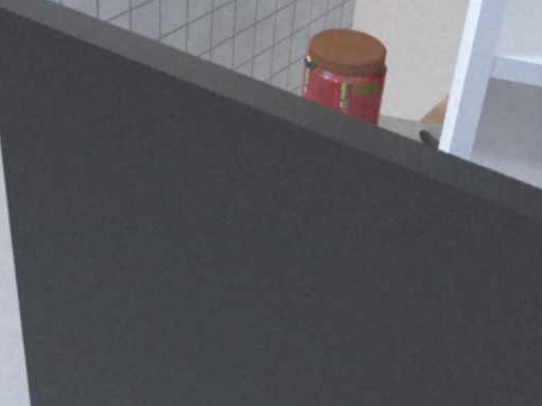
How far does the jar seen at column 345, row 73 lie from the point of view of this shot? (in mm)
849 millimeters.
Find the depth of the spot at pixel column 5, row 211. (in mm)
2077 millimeters.
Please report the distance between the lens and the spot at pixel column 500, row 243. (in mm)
327 millimeters.
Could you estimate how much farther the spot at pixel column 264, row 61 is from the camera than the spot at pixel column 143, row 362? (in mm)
840 millimeters.
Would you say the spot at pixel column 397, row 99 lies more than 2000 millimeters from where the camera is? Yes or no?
Yes.
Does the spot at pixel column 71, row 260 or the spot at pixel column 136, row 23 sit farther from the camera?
The spot at pixel column 136, row 23.
